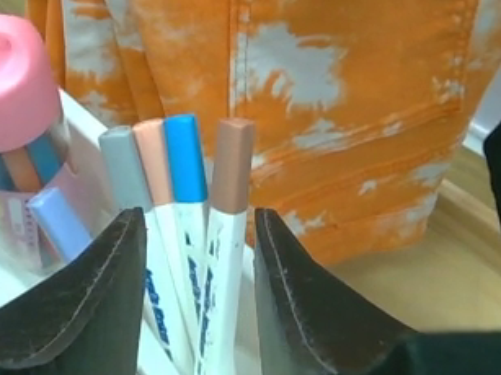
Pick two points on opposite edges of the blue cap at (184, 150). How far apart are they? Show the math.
Physical size ≈ 2.9 cm
Endpoints: (180, 116), (191, 200)
Size in the image = √((191 - 180)² + (200 - 116)²) = 85 px
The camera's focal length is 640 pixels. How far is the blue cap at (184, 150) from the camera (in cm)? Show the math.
Depth = focal length × physical size / size in the image = 640 × 2.9 / 85 = 21.8 cm
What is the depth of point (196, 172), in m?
0.223
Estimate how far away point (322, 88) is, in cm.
33.9
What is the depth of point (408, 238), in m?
0.474
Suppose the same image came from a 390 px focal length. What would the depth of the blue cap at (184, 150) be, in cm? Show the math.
Depth = focal length × physical size / size in the image = 390 × 2.9 / 85 = 13.3 cm
